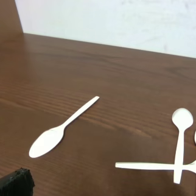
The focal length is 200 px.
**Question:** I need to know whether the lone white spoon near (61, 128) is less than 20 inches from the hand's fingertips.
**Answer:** yes

